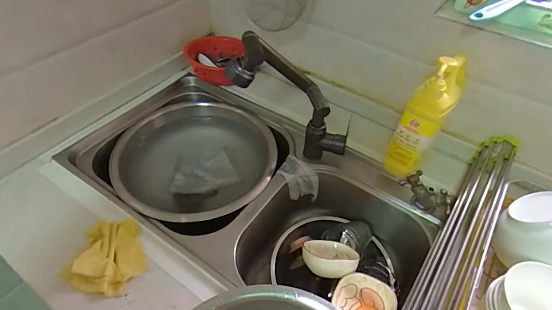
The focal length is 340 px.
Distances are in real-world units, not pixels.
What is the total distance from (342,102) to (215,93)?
0.328m

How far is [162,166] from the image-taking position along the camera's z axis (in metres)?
0.818

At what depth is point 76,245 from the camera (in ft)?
1.834

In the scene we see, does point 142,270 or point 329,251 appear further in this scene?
point 329,251

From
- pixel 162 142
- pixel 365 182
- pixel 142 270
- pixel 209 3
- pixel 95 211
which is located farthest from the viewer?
pixel 209 3

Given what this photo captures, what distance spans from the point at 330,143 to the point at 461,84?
0.256 m

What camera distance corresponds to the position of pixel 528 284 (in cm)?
41.8

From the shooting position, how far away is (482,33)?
57.4 cm

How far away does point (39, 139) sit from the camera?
682 millimetres

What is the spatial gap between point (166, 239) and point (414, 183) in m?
0.461

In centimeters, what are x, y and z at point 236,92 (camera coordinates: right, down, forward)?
(-10.1, -16.2, 86.6)

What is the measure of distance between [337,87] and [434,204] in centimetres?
37.2

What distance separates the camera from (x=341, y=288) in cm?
55.3

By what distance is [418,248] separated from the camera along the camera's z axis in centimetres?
72.8

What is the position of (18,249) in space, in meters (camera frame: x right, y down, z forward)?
(-0.428, 0.157, 0.559)

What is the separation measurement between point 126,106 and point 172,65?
0.167 metres

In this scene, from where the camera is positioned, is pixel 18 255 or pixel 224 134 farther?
pixel 224 134

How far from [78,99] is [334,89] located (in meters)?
0.598

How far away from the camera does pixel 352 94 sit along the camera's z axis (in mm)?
843

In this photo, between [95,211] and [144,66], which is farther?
[144,66]

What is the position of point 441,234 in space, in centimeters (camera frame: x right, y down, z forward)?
(28.7, 13.7, 58.0)

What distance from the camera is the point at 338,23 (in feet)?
2.718

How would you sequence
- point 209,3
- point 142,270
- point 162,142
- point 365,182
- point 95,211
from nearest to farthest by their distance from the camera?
point 142,270, point 95,211, point 365,182, point 162,142, point 209,3
